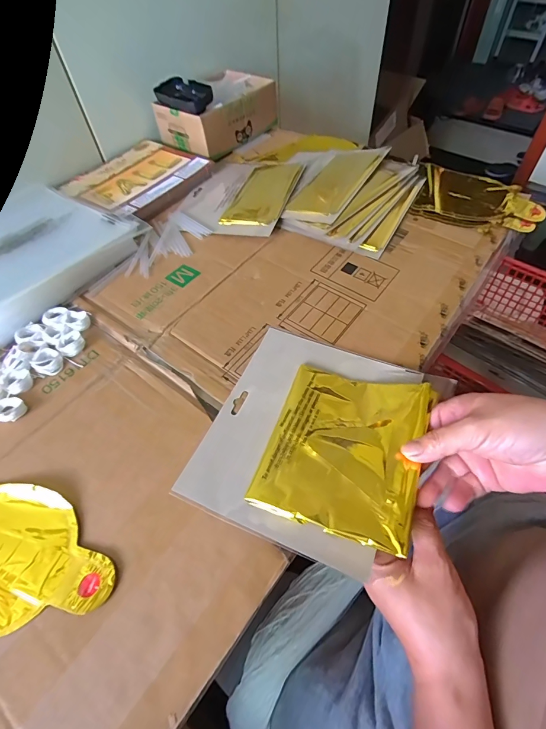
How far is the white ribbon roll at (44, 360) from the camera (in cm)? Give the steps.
Opposite edges: (29, 362), (63, 362)
Physical size ≈ 3.6 cm
Apparent size = 63 − 29 = 34 px
Focal length ≈ 360 px
Distance from the camera = focal length × physical size / apparent size = 360 × 3.6 / 34 = 38.1 cm
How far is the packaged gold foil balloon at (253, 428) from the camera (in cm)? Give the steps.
Opposite edges: (172, 486), (370, 574)
Physical size ≈ 19.1 cm
Apparent size = √((370 − 172)² + (574 − 486)²) = 217 px
Distance from the camera = focal length × physical size / apparent size = 360 × 19.1 / 217 = 31.7 cm
